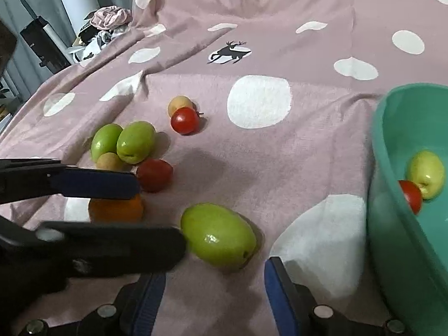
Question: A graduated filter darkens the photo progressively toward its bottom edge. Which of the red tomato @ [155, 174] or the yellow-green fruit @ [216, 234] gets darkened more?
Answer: the yellow-green fruit

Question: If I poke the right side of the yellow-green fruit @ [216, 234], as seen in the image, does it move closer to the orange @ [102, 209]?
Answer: yes

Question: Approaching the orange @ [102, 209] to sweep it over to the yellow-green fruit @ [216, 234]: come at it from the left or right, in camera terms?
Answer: left

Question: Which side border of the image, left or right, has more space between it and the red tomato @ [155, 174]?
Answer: right

